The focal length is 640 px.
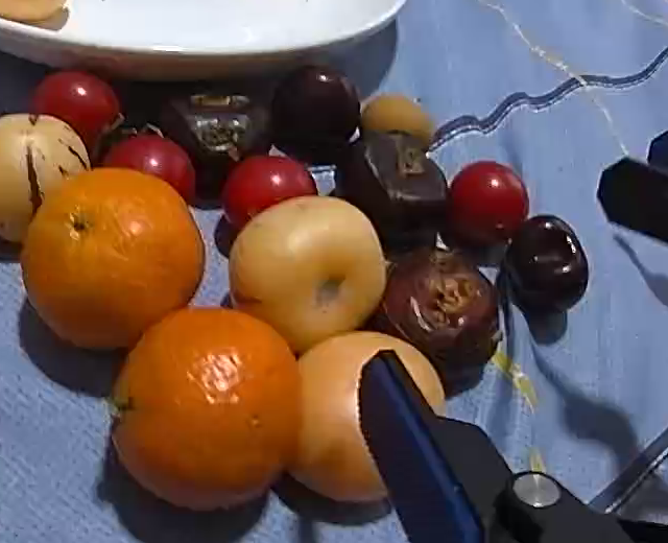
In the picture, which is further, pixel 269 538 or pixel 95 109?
pixel 95 109

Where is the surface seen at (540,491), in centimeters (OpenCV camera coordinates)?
(3.0, 3.1, 8.4)

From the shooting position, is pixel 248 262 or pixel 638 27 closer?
pixel 248 262

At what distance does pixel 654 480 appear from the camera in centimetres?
18.2

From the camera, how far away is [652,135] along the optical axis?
0.32 metres

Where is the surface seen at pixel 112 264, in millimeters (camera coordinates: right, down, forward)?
(-50, -1, 140)

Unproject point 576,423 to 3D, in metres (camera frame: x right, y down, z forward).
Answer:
(0.079, 0.048, 0.191)

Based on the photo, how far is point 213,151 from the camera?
0.20 metres

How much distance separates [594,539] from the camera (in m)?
0.07

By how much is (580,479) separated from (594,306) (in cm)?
7.2

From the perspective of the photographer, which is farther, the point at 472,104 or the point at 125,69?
the point at 472,104

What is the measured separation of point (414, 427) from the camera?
0.10 meters

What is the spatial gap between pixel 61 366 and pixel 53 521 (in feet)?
0.14

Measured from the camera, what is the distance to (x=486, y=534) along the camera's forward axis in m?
0.08

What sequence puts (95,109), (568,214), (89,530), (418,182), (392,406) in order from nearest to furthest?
(392,406), (89,530), (95,109), (418,182), (568,214)

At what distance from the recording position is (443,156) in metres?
0.26

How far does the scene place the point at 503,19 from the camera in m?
0.36

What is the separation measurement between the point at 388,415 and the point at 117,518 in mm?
74

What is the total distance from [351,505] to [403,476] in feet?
0.21

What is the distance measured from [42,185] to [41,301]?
0.04 m

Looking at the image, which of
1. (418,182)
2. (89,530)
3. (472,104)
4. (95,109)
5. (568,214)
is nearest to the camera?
(89,530)

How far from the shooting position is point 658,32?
1.319 ft

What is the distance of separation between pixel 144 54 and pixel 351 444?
138mm
